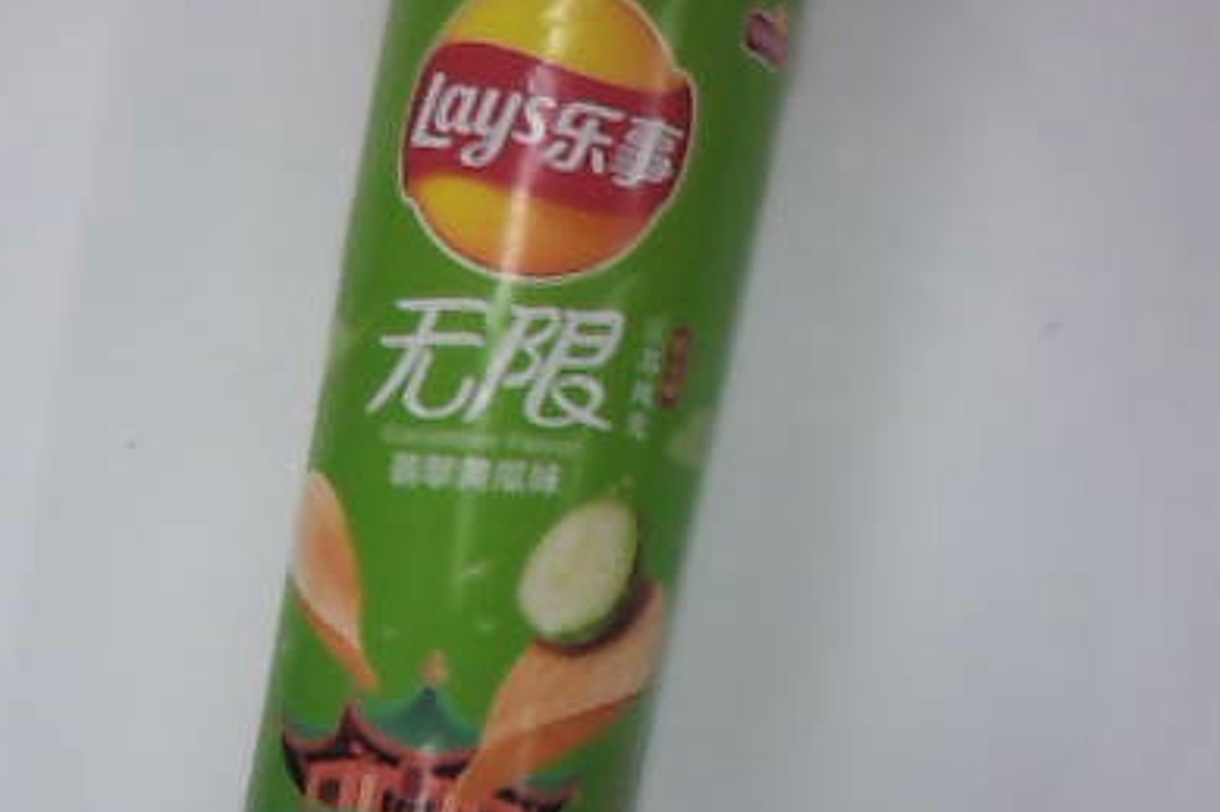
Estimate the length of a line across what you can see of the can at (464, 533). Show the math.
Physical size ≈ 6.1 cm
Edges: (299, 503), (679, 573)
Size in pixels = √((679 − 299)² + (573 − 503)²) = 386 px
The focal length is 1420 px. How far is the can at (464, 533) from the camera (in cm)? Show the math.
Depth = focal length × physical size ÷ size in pixels = 1420 × 6.1 ÷ 386 = 22.4 cm
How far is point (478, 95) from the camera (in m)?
0.208
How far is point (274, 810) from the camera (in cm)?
22.8
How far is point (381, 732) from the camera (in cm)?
21.5
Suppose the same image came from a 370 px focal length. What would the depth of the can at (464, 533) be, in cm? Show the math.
Depth = focal length × physical size ÷ size in pixels = 370 × 6.1 ÷ 386 = 5.8 cm
